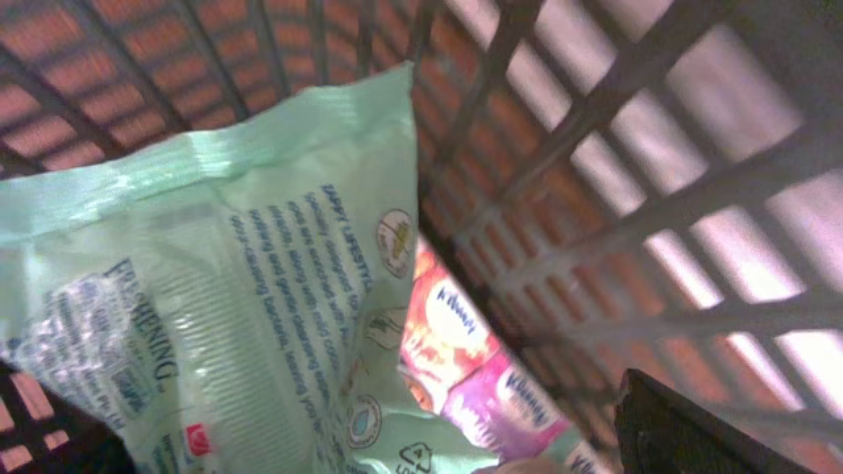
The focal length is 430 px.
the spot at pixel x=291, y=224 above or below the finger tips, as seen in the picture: Above.
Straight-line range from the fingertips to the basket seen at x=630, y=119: 0.09 m.
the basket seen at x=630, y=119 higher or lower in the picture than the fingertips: Higher.
